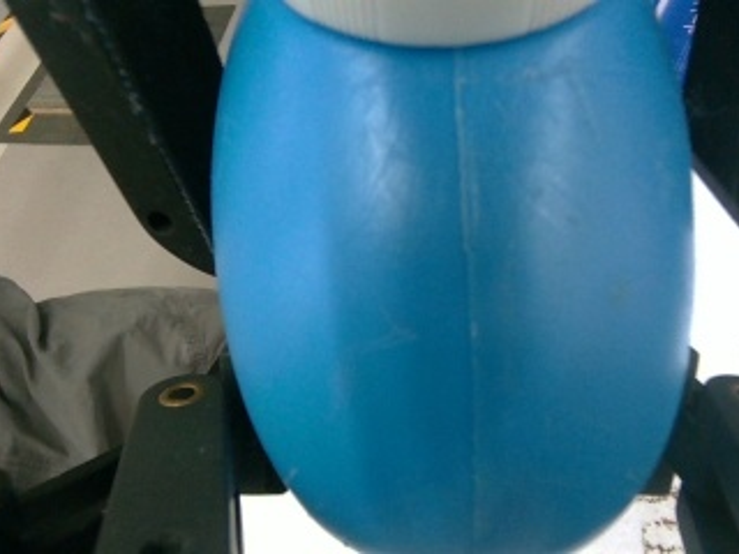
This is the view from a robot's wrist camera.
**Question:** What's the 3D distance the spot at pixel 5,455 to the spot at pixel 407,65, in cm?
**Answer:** Approximately 50.4 cm

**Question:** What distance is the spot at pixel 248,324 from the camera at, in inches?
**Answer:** Approximately 2.5 in

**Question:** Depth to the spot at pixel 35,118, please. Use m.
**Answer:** Approximately 1.503 m

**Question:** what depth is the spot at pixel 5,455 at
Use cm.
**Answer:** Approximately 41.7 cm

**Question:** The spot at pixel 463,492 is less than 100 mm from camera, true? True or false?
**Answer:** True

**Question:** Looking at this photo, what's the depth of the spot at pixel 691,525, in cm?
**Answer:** Approximately 6.9 cm

